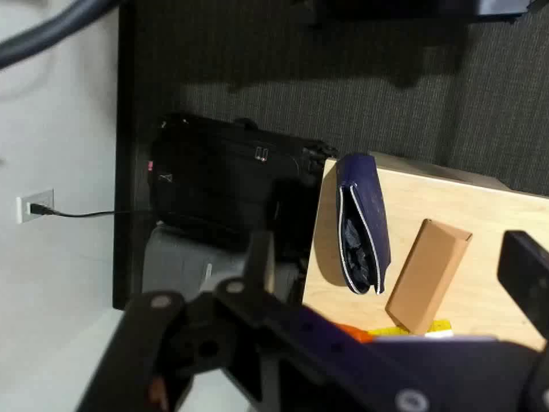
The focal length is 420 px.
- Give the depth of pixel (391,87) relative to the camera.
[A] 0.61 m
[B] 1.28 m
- B
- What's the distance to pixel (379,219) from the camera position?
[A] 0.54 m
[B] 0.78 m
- A
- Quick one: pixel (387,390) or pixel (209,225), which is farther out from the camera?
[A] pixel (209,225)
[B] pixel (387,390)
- A
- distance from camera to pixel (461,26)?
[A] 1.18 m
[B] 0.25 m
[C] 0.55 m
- A
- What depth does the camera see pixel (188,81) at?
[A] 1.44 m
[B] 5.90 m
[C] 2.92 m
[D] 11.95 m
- A
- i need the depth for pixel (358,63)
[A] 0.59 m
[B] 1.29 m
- B
